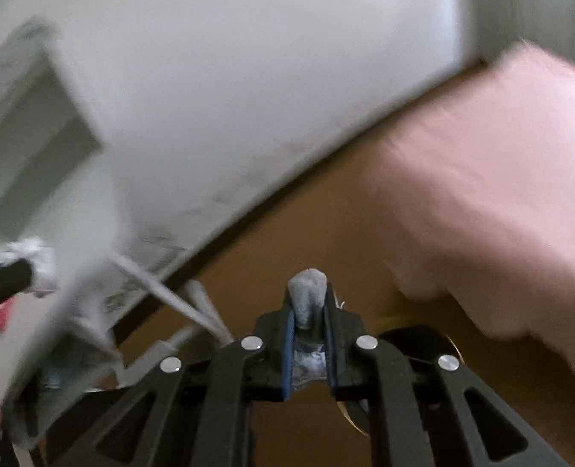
* **the point at <489, 132>-the point at <430, 118> closer to camera:** The point at <489, 132>.
* **the point at <426, 250> or the point at <333, 87> farther away:** The point at <333, 87>.
* **the point at <288, 201> distance to camera:** 1114mm.
* **farther from camera (the point at <334, 199> vs the point at <297, 286>):** The point at <334, 199>.
